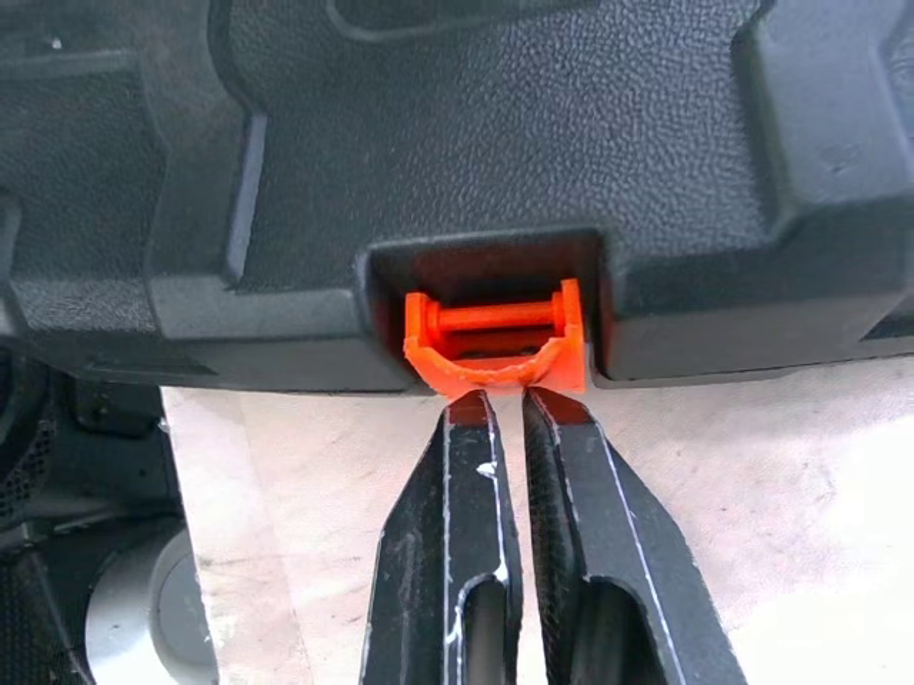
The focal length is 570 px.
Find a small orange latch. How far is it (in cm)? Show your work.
Position in the image: (496, 348)
Edge pixels: (404, 343), (582, 335)
Apparent span = sqrt((582 - 404)^2 + (343 - 335)^2) = 178 px
Real span ≈ 2.9 cm
Distance = focal length * real span / apparent span = 570 * 2.9 / 178 = 9.3 cm
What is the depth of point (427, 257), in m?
0.091
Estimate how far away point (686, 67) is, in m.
0.085
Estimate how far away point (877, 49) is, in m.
0.079
